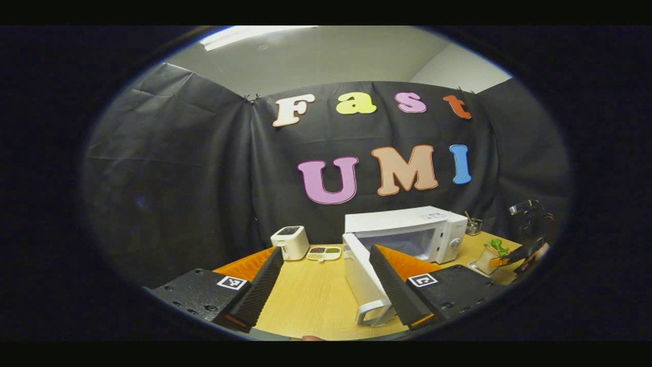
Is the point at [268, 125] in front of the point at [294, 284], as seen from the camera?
No.
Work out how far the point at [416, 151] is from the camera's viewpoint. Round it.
80 centimeters.
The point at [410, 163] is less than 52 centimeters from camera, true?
No.
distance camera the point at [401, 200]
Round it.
81 centimeters.
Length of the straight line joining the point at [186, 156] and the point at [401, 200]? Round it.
110 centimeters.
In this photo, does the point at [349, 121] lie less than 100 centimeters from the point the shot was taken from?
Yes.
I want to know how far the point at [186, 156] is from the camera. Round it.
53 centimeters.
